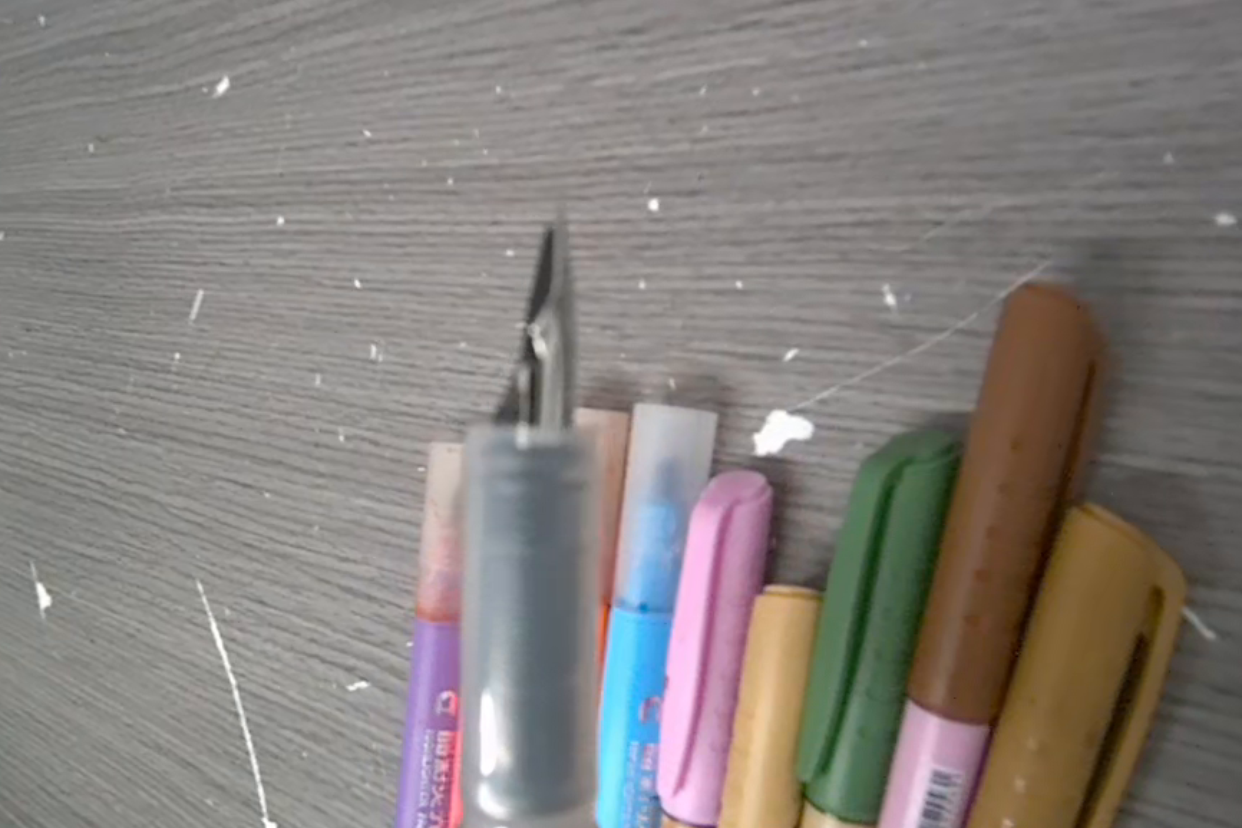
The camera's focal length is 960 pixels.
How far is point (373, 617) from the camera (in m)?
0.237
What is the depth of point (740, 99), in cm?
17.5
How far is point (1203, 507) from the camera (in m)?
0.134
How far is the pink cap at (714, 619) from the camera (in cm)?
16.0
